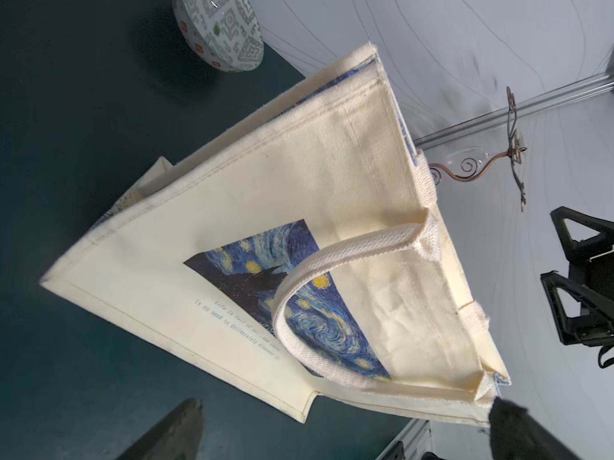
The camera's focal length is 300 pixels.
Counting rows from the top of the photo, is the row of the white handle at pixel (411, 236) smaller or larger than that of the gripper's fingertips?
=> smaller
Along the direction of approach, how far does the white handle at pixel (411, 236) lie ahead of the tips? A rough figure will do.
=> 10 cm
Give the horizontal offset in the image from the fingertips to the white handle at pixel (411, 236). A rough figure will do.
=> 4 cm to the right
